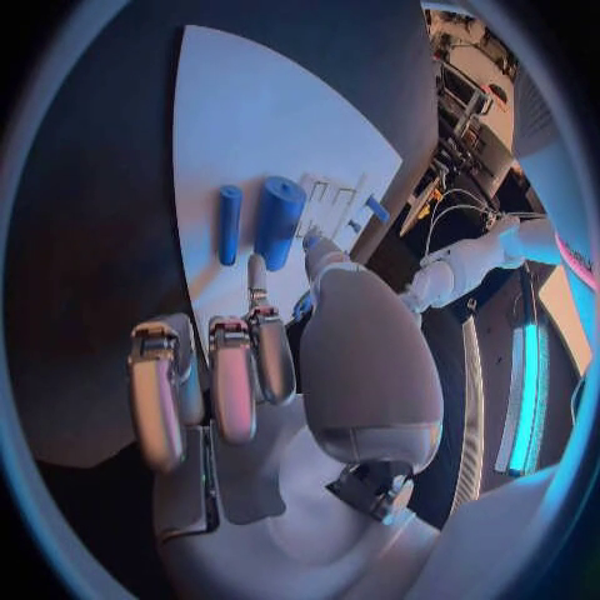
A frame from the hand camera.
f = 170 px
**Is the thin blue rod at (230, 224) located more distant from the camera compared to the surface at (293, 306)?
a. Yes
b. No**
b

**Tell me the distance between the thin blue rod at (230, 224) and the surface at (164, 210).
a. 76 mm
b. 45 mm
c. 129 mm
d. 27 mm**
b

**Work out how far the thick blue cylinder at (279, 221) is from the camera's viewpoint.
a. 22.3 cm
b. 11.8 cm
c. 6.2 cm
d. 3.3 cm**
b

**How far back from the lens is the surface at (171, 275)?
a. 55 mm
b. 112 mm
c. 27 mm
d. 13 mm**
b

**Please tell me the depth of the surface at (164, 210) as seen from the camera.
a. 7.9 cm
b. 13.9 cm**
a

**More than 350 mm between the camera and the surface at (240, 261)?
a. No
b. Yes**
a

